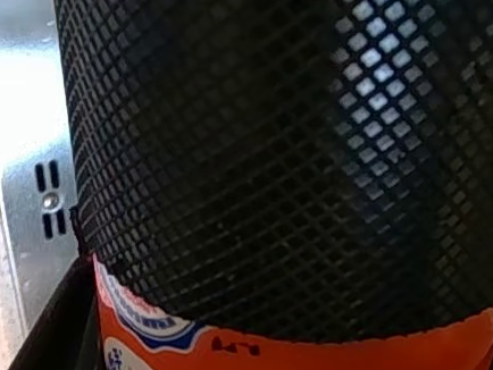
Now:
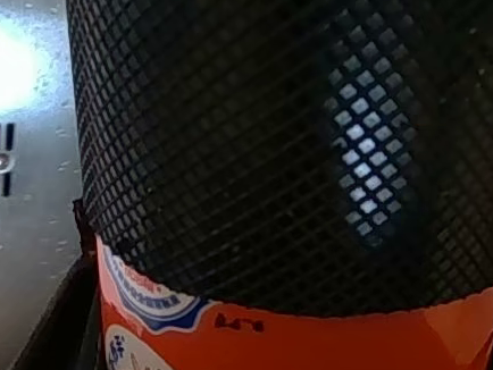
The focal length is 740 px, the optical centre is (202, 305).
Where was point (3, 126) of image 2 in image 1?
[46, 165]
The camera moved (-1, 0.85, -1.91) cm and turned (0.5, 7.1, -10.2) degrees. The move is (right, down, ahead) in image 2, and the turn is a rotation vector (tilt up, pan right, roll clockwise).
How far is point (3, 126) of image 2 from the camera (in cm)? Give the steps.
In image 1: (46, 165)
Lens distortion: small
With the camera's turn undone = (46, 165) rotated by (-0.5, -7.1, 10.2) degrees = (-24, 133)
Shift in x = -24 - 3 = -27 px
Pixels from centre = -24 - 202 = -226 px
Depth = (focal length * move right - pixels from centre * move ahead) / shift = (740 * (-1) - (-226) * (-1.91)) / (-27) = (-740 - 431.66) / (-27) = -1171.66 / (-27) = 43.4 cm
